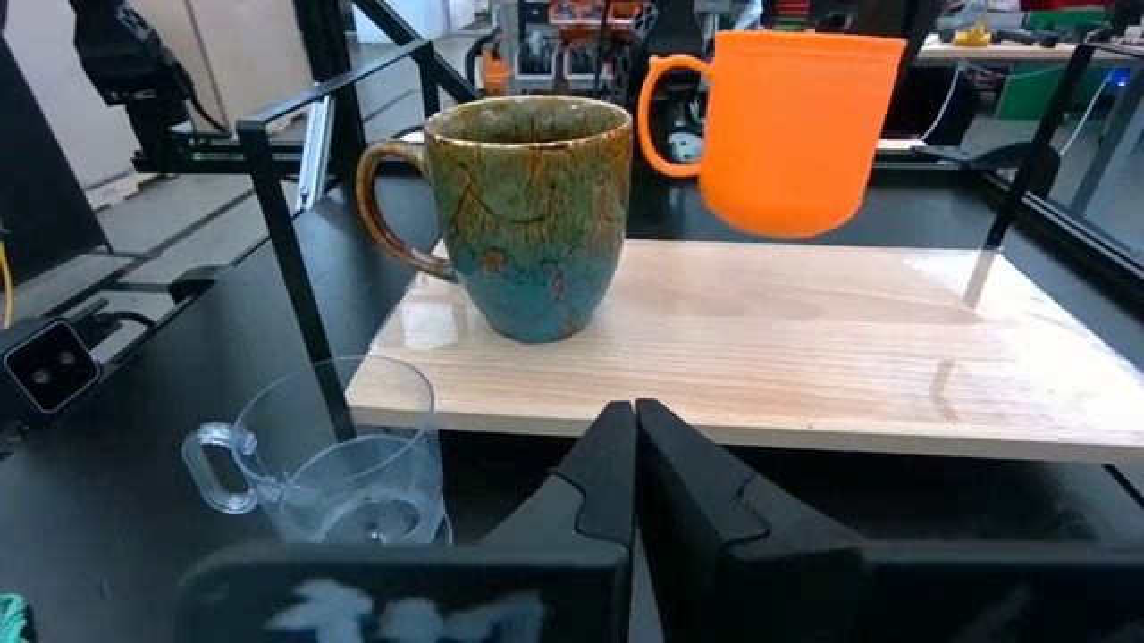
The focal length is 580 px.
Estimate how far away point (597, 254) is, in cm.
28.6
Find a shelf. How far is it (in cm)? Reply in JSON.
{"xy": [751, 340], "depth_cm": 32.2}
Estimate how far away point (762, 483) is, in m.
0.071
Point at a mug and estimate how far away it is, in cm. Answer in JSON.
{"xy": [794, 129], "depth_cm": 27.0}
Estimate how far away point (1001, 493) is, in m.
0.281
